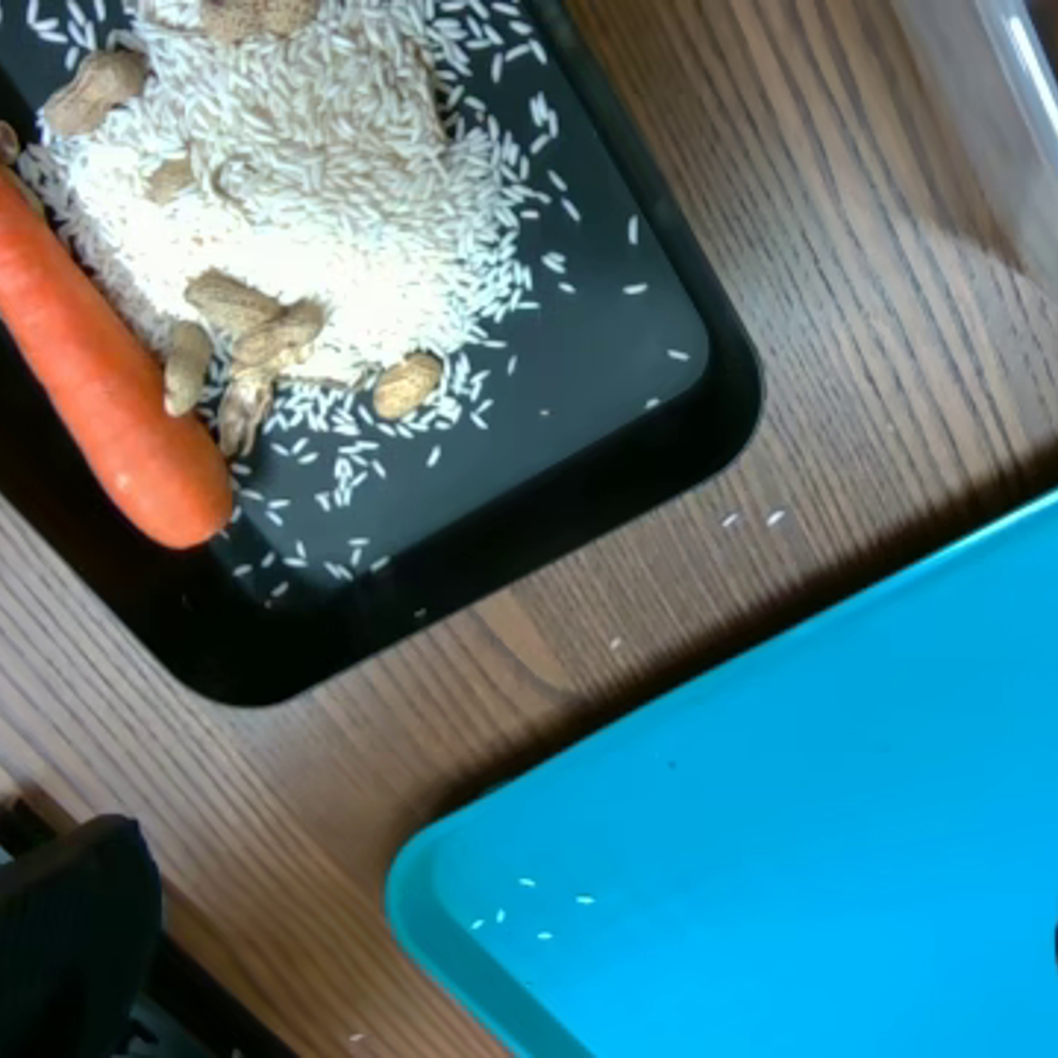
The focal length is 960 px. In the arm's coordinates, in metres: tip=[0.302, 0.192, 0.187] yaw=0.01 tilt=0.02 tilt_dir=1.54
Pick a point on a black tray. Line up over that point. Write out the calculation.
Black tray: at (618, 421)
Where the gripper would land: (609, 359)
Offset right in the image ~ 0.003 m
Offset up in the image ~ -0.019 m
Image right, in the arm's axes = (cos(yaw), sin(yaw)) = (cos(0.01), sin(0.01)) = (1.000, 0.010)
Image up, in the arm's axes = (-sin(yaw), cos(yaw)) = (-0.010, 1.000)
Move = offset right * image right + offset up * image up = 0.003 * (1.000, 0.010) + (-0.019) * (-0.010, 1.000) = (0.003, -0.019) m
New position = tip + move = (0.302, 0.192) + (0.003, -0.019) = (0.305, 0.173) m
Distance to move = sqrt(0.003**2 + (-0.019)**2) = 0.019 m
Already lined up (within 0.02 m)? 0.019 < 0.02, so yes
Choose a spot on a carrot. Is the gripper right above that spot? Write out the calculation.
Carrot: at (154, 459)
Where the gripper would land: (609, 359)
Offset right in the image ~ -0.122 m
Offset up in the image ~ -0.022 m
Image right, in the arm's axes = (cos(yaw), sin(yaw)) = (cos(0.01), sin(0.01)) = (1.000, 0.010)
Image up, in the arm's axes = (-sin(yaw), cos(yaw)) = (-0.010, 1.000)
Move = offset right * image right + offset up * image up = -0.122 * (1.000, 0.010) + (-0.022) * (-0.010, 1.000) = (-0.122, -0.023) m
New position = tip + move = (0.302, 0.192) + (-0.122, -0.023) = (0.180, 0.169) m
Distance to move = sqrt((-0.122)**2 + (-0.023)**2) = 0.124 m
Lined up (within 0.02 m)? 0.124 >= 0.02, so no
